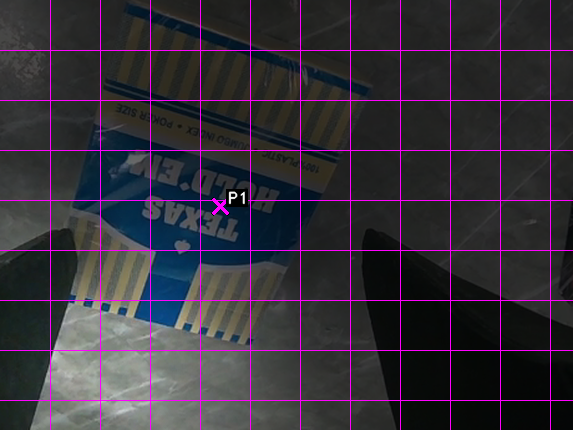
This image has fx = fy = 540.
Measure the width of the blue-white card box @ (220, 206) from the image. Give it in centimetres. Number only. 6.5
